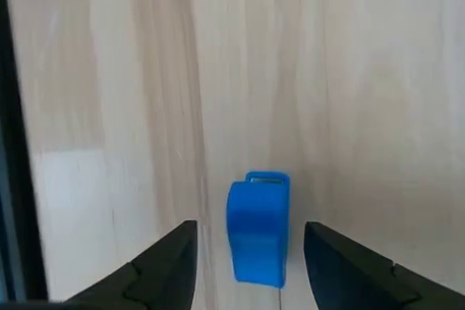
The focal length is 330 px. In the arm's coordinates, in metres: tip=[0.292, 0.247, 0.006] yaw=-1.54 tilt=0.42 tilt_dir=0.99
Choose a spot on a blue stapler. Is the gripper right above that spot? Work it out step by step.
Blue stapler: at (259, 194)
Spot straight below the gripper: (255, 235)
Error right in the picture: about 0.001 m
Error up in the picture: about 0.014 m
Picture right, in the arm's axes = (cos(yaw), sin(yaw)) = (cos(-1.54), sin(-1.54)) = (0.031, -1.000)
Picture up, in the arm's axes = (-sin(yaw), cos(yaw)) = (1.000, 0.031)
Move = error right * picture right + error up * picture up = 0.001 * (0.031, -1.000) + 0.014 * (1.000, 0.031) = (0.014, -0.001) m
Target = tip + move = (0.292, 0.247) + (0.014, -0.001) = (0.306, 0.246) m
Length of the move = sqrt(0.014^2 + (-0.001)^2) = 0.014 m
Lined up (within 0.02 m)? 0.014 < 0.02, so yes
